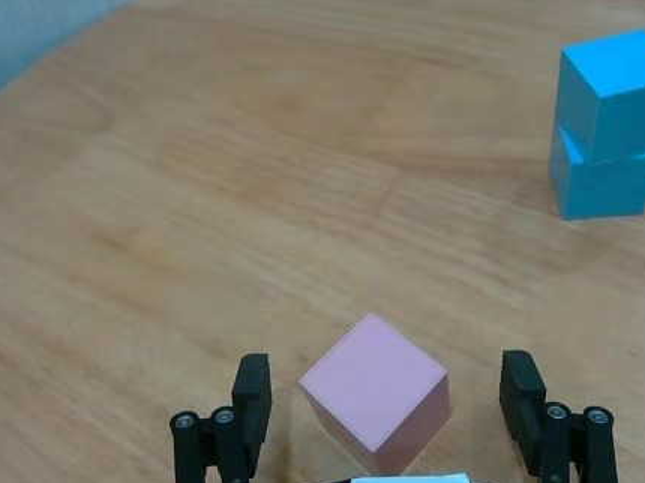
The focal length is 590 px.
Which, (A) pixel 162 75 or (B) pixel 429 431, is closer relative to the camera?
(B) pixel 429 431

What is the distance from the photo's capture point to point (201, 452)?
0.143 meters

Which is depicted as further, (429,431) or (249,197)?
(249,197)

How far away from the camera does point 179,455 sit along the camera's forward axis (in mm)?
141

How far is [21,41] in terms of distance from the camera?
39.3cm

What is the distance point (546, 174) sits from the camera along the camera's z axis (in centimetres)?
23.8

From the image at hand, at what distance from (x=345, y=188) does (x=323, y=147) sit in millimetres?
31

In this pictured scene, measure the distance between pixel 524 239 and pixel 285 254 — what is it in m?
0.094

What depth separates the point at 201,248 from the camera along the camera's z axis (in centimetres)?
25.2

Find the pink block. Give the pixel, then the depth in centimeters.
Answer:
(377, 390), 16.2 centimeters

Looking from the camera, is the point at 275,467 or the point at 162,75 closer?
the point at 275,467

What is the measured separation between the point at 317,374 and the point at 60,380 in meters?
0.111

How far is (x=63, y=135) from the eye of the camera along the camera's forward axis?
0.328m

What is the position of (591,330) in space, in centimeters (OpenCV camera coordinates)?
(8.9, 2.9, 19.2)

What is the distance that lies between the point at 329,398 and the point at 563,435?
2.38 inches

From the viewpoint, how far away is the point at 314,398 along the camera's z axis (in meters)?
0.166

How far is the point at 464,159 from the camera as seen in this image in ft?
0.830

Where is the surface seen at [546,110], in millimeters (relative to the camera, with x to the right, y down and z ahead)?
(103, -60, 263)
